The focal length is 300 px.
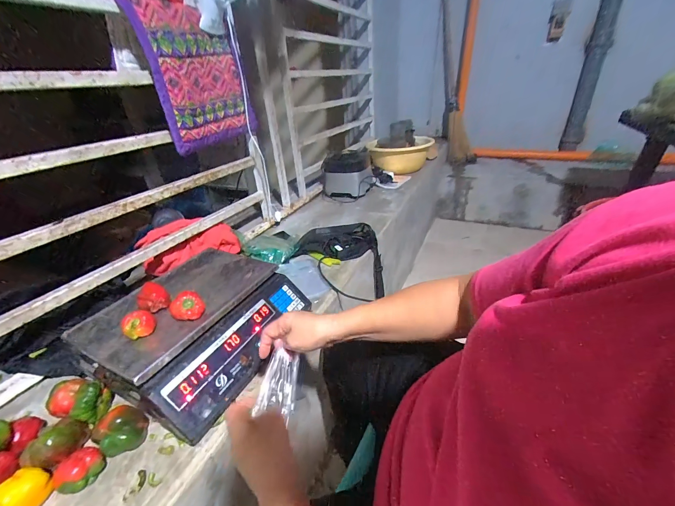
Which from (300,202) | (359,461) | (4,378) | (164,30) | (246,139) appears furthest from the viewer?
(300,202)

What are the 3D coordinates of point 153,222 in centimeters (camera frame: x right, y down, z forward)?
(-54.4, -9.0, 87.6)

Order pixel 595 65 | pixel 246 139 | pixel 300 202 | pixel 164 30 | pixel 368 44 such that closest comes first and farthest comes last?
pixel 164 30
pixel 246 139
pixel 300 202
pixel 368 44
pixel 595 65

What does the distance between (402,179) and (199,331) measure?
1.176 meters

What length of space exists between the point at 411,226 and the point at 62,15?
123.5cm

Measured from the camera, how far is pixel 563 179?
1.838m

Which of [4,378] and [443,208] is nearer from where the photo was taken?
[4,378]

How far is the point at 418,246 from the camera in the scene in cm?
150.0

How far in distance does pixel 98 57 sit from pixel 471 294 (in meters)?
0.853

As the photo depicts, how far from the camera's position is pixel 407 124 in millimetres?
1530

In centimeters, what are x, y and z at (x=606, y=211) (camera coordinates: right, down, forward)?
(19.0, -2.9, 21.0)

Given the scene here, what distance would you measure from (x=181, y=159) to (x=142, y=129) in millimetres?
98

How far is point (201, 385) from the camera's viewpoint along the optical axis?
1.561 feet

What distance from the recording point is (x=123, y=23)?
58.7 cm

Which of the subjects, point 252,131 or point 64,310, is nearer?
point 64,310

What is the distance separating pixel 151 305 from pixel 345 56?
147.6 centimetres

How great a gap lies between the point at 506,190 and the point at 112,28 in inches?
78.41

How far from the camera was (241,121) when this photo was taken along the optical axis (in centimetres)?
87.3

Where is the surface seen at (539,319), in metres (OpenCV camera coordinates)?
(0.144, 0.048, 0.211)

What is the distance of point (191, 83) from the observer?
708mm

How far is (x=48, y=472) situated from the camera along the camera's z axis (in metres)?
0.405

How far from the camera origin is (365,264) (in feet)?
2.964
